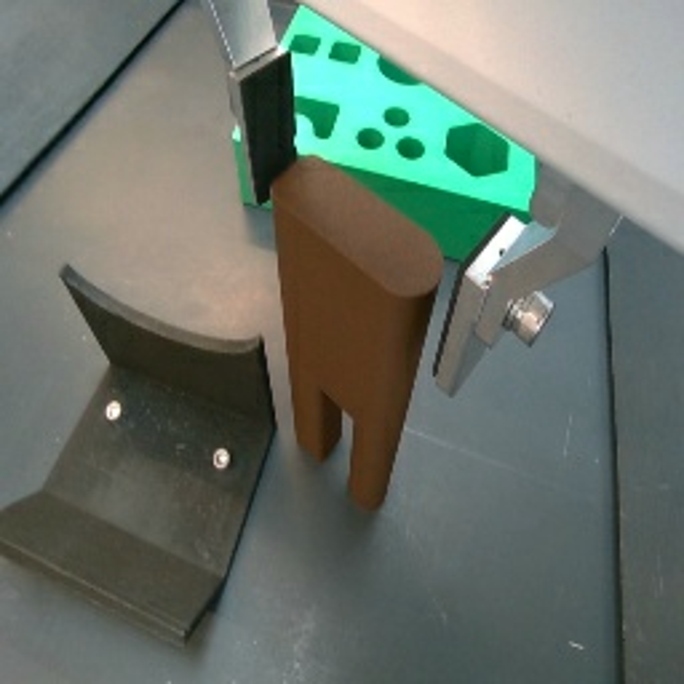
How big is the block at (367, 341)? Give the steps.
True span ≈ 13.9 cm
Edges: (353, 181), (381, 497)
Span in the image = √((381 − 353)² + (497 − 181)²) = 317 px
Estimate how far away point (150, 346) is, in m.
0.243
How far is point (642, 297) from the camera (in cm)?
29.0
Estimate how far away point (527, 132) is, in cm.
7.1
